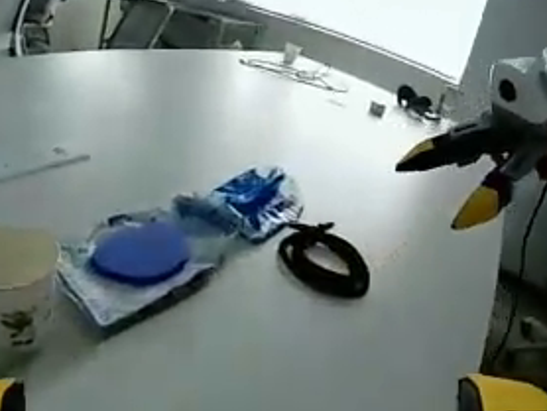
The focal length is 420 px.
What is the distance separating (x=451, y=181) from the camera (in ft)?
3.098

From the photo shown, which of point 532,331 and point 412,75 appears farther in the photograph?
point 412,75

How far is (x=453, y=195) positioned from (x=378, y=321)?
53.9 centimetres

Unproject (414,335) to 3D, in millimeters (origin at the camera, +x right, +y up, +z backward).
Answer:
(155, -140, -418)

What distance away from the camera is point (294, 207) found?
575mm

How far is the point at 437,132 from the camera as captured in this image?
1.417 meters

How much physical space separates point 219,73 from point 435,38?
1542mm

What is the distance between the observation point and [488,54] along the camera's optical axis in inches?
76.23

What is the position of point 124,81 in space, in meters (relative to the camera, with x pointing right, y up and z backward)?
(-0.353, 0.299, -0.918)

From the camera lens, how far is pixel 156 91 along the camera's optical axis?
0.898 meters

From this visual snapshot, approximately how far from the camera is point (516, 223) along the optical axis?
6.849 feet

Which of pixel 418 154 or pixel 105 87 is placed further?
pixel 105 87

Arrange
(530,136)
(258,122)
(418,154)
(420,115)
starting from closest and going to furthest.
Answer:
(530,136) → (418,154) → (258,122) → (420,115)

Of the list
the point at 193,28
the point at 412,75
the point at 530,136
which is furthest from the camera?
the point at 193,28

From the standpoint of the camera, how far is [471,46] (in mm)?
1987

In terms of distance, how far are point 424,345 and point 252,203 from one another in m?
0.267

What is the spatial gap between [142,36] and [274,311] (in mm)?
1338

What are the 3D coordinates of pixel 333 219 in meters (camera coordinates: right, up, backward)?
(0.087, -0.020, -0.597)

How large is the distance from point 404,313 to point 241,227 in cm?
21.3

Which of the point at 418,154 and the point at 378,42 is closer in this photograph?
the point at 418,154

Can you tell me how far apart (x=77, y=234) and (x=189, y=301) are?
0.143 m

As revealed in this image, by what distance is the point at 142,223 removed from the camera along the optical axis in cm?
44.2

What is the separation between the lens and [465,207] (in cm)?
33.6
